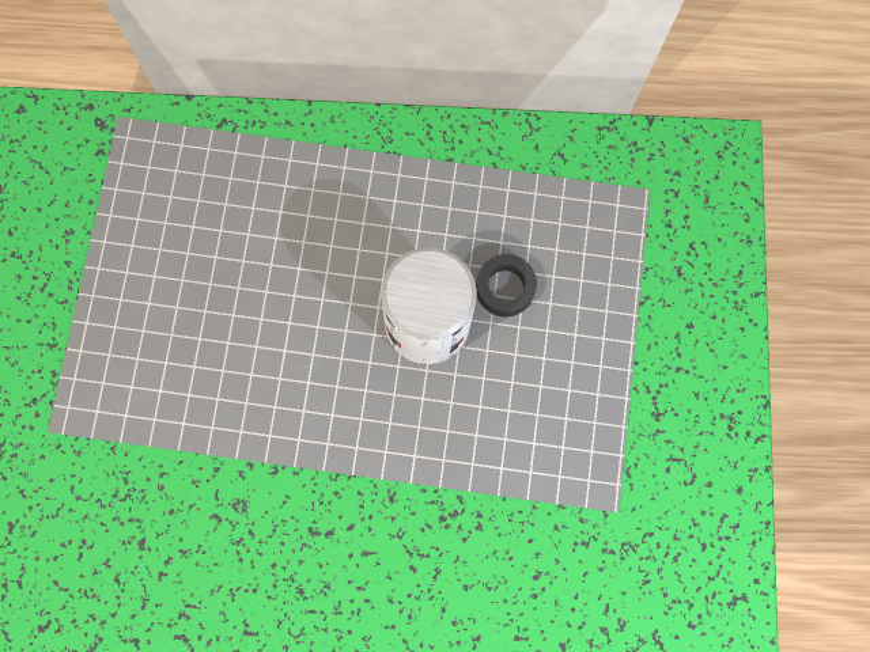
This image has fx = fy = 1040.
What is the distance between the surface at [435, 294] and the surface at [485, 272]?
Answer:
11.0cm
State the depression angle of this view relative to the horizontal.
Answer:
77 degrees
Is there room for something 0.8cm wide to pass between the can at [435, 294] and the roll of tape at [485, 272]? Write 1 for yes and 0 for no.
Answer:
1
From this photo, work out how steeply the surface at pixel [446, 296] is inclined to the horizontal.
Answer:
0 degrees
